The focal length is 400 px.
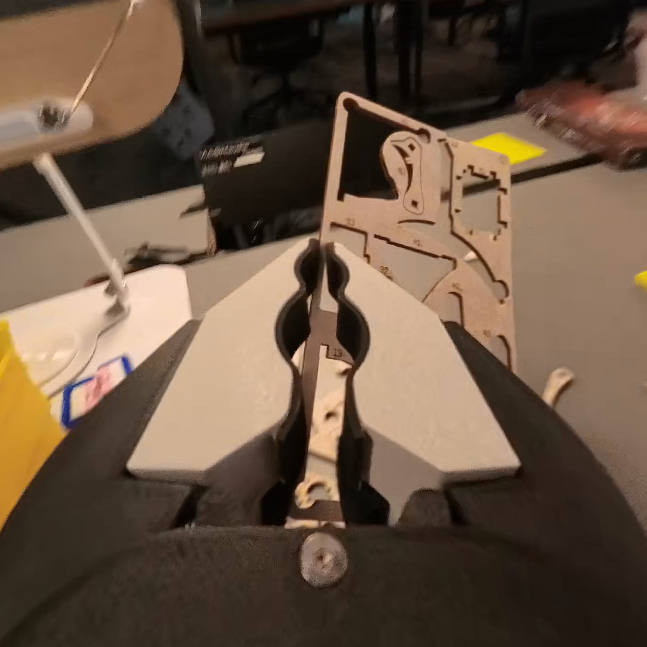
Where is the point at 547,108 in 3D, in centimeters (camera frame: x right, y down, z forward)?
(28.5, -27.6, 48.5)

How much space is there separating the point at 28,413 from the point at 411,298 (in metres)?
0.192

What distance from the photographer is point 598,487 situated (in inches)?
2.55

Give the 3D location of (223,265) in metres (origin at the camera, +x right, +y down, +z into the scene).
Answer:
(-0.094, -0.058, 0.378)

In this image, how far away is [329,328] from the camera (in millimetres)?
137

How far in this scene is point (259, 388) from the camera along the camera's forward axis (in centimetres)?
8.0

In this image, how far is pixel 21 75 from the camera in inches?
7.71

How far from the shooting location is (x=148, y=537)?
59 millimetres

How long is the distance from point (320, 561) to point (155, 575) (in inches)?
0.79

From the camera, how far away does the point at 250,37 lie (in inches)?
94.48

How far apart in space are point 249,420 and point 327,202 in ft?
0.340

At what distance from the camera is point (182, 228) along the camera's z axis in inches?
17.22

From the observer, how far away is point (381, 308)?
10.1 cm

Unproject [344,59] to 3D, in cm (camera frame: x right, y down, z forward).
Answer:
(22.0, -272.0, 387.2)

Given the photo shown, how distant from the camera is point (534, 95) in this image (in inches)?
20.44

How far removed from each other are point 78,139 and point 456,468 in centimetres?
24.8
